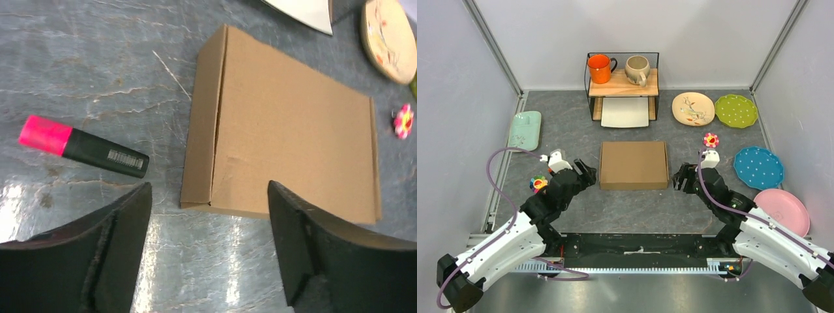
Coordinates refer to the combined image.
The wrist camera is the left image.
Width-wise, the pink-capped black marker at (81,148) comes in at 26 mm.
